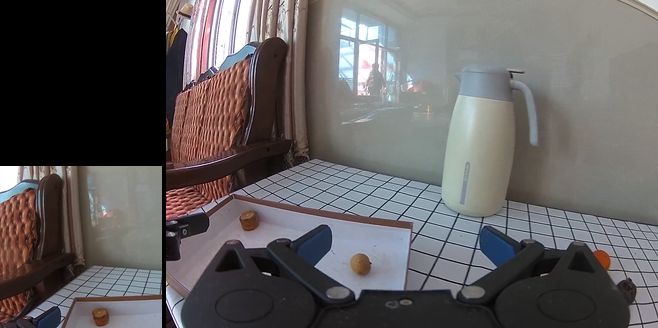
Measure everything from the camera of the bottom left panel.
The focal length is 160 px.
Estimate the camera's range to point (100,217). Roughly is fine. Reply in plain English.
It's 69 cm away.
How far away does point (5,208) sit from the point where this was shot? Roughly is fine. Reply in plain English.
It's about 71 cm away.
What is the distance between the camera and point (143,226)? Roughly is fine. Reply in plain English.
About 60 cm.
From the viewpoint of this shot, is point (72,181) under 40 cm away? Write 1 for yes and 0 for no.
0
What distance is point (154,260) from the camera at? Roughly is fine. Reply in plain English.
Estimated at 60 cm.
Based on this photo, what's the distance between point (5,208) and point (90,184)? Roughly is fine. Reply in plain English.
Roughly 42 cm.
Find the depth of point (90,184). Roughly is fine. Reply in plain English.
About 68 cm.
